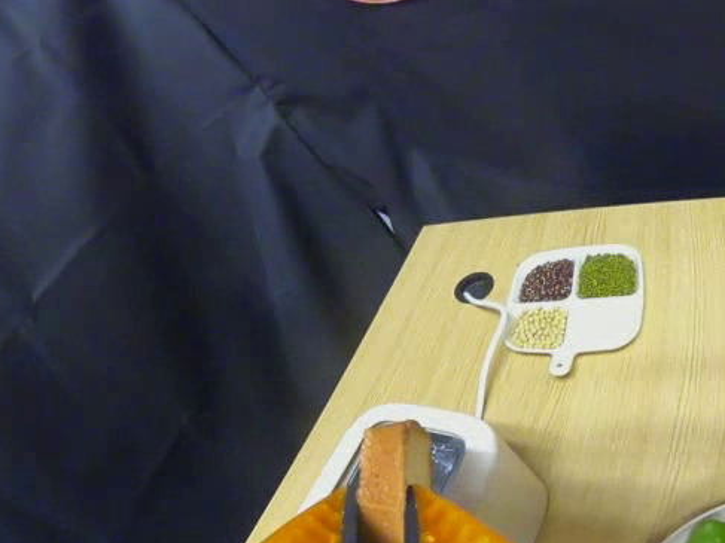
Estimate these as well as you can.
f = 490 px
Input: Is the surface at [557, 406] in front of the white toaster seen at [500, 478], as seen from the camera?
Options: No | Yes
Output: No
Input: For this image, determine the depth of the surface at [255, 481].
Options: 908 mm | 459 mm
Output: 908 mm
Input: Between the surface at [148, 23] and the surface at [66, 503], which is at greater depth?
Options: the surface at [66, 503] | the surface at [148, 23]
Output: the surface at [148, 23]
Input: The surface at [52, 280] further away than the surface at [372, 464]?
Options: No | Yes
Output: Yes
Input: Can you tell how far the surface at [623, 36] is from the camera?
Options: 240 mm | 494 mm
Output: 494 mm
